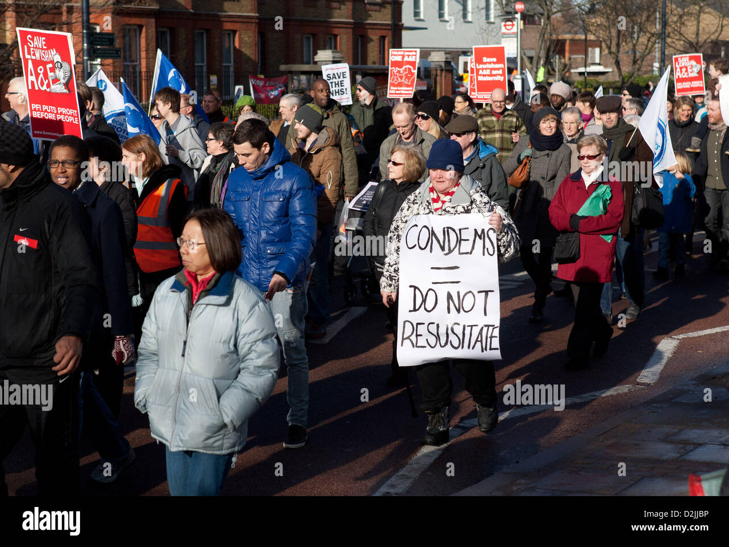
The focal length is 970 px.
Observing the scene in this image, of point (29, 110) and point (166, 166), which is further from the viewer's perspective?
point (29, 110)

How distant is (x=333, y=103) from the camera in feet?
41.3

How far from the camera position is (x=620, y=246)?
9795mm

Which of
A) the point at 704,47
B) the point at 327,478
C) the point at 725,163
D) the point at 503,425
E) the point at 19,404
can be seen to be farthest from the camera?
the point at 704,47

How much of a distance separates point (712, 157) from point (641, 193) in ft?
11.5

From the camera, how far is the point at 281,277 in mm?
5700

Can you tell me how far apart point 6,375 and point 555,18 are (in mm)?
80349

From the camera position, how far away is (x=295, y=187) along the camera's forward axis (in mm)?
6020

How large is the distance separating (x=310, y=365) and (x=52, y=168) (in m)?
3.47

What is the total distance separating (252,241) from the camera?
19.8 ft

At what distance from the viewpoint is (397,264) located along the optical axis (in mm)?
6152

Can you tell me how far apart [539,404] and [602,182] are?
2059mm

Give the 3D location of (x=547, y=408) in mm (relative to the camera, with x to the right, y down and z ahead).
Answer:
(1315, 972, 6940)

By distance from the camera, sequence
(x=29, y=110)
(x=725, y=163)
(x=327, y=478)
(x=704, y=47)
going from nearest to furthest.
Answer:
1. (x=327, y=478)
2. (x=29, y=110)
3. (x=725, y=163)
4. (x=704, y=47)

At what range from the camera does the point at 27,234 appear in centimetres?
433

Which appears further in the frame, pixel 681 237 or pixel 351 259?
pixel 681 237

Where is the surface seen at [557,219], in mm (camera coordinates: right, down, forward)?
(1626, -455, 8124)

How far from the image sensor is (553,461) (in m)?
5.60

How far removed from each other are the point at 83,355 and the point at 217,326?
0.88 meters

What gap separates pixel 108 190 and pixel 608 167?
4.93 m

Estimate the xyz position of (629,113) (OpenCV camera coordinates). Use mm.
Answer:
(3204, -1930, 11661)

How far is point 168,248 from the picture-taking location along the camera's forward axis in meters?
6.90

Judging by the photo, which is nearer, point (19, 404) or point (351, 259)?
point (19, 404)
